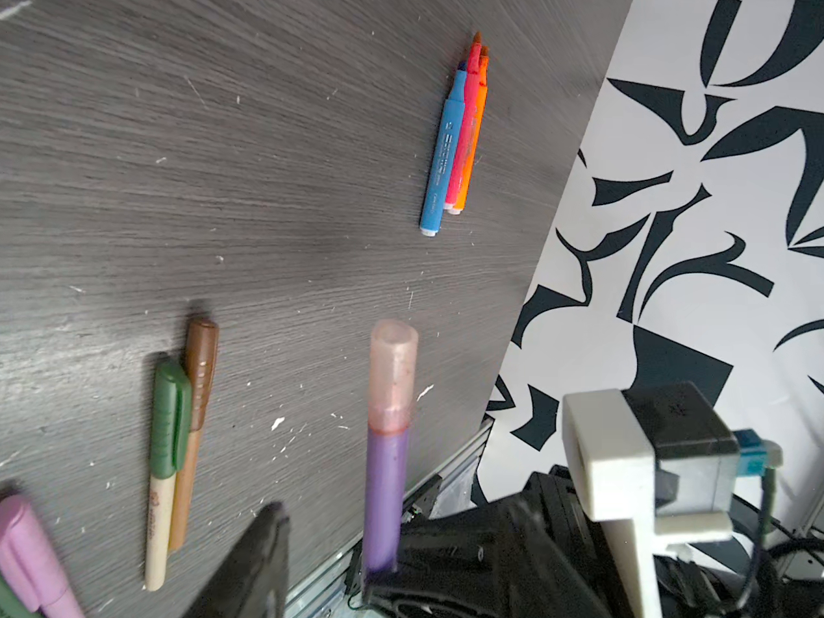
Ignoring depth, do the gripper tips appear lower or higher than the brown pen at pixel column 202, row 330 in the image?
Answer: Lower
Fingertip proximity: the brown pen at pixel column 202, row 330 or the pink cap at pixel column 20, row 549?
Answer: The brown pen
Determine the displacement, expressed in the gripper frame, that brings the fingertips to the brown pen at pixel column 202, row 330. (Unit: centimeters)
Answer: Left: 8.7 cm; down: 2.4 cm; forward: 11.4 cm
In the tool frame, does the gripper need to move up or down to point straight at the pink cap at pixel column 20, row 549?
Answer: Down
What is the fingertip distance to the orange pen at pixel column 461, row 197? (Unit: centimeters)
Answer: 30.7 cm
